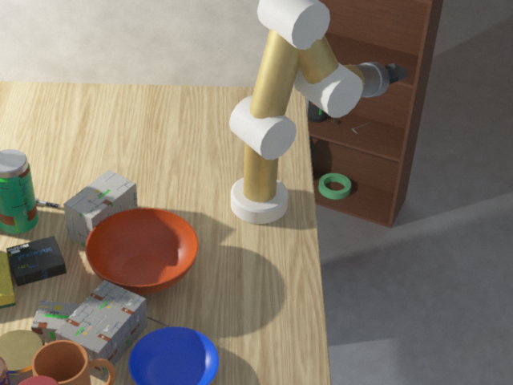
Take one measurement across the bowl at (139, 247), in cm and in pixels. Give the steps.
True span ≈ 17.6 cm
Edges: (93, 229), (190, 267)
Span in the image = sqrt((190 - 93)^2 + (267 - 229)^2) = 104 px
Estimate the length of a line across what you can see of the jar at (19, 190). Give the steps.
True span ≈ 14.9 cm
Edges: (19, 150), (19, 233)
Span in the image = 233 - 150 = 83 px
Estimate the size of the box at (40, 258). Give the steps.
True span ≈ 8.4 cm
Edges: (11, 267), (61, 253)
Span in the image = sqrt((61 - 11)^2 + (267 - 253)^2) = 52 px
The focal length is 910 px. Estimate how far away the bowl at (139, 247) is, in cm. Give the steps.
Depth = focal length * true span / span in the image = 910 * 17.6 / 104 = 154.0 cm
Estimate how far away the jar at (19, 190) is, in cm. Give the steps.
Depth = focal length * true span / span in the image = 910 * 14.9 / 83 = 163.4 cm
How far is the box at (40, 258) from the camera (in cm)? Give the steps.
Depth = focal length * true span / span in the image = 910 * 8.4 / 52 = 147.0 cm
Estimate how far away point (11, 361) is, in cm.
134.3
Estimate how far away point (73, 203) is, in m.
1.541
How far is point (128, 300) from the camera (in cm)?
140.2
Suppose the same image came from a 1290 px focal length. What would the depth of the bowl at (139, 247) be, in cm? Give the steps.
Depth = focal length * true span / span in the image = 1290 * 17.6 / 104 = 218.3 cm
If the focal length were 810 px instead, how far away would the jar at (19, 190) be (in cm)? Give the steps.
Depth = focal length * true span / span in the image = 810 * 14.9 / 83 = 145.4 cm
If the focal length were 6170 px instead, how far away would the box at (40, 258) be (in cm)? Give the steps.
Depth = focal length * true span / span in the image = 6170 * 8.4 / 52 = 996.7 cm
